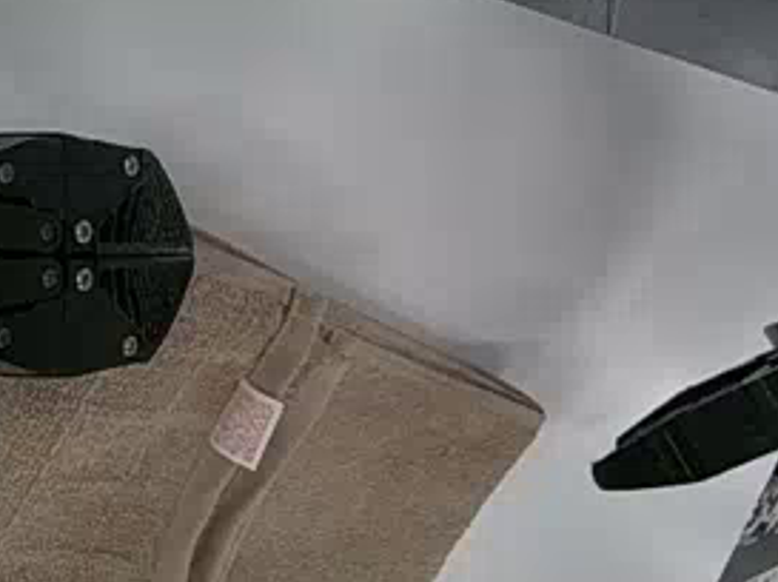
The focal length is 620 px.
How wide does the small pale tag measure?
0.9 inches.
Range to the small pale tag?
10.0 inches.
